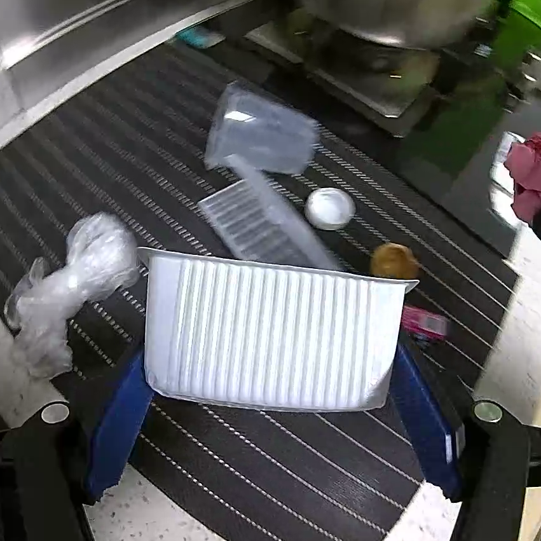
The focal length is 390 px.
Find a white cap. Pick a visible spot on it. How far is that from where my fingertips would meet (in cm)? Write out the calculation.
Where the fingertips would meet: pixel (270, 339), depth ≈ 13.1 cm
White cap: pixel (330, 208), depth ≈ 29.2 cm
Ahead = object depth − fingertip depth = 29.2 − 13.1 = 16.1 cm
Right of the fingertips ≈ 4.5 cm
Down from the fingertips ≈ -5.6 cm
Straight-line distance = √(ahead² + right² + down²) = √(16.1² + 4.5² + (-5.6)²) = 17.6 cm
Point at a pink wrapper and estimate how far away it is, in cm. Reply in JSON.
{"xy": [427, 325], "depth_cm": 24.3}
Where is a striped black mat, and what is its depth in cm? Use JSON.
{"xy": [268, 449], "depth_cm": 21.5}
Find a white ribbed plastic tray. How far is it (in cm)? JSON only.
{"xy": [268, 328], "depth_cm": 10.0}
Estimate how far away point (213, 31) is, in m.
0.401
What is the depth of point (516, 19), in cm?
62.5
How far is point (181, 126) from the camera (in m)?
0.330
